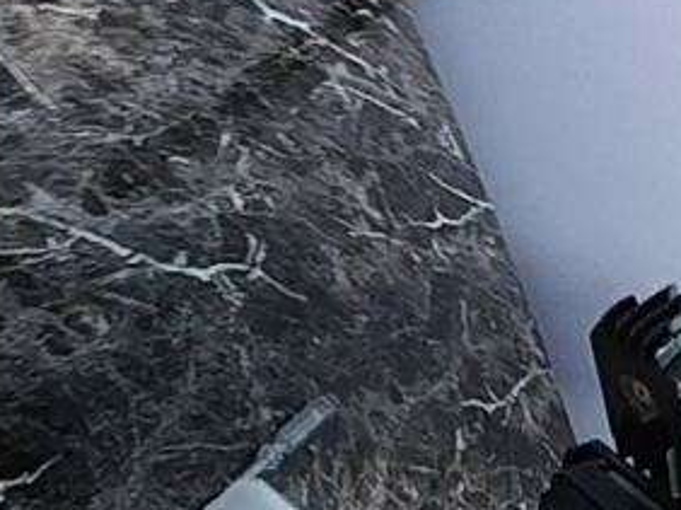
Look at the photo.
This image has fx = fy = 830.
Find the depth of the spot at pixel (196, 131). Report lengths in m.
0.507
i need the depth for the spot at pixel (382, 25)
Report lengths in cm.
81.7
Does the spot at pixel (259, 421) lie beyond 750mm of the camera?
no
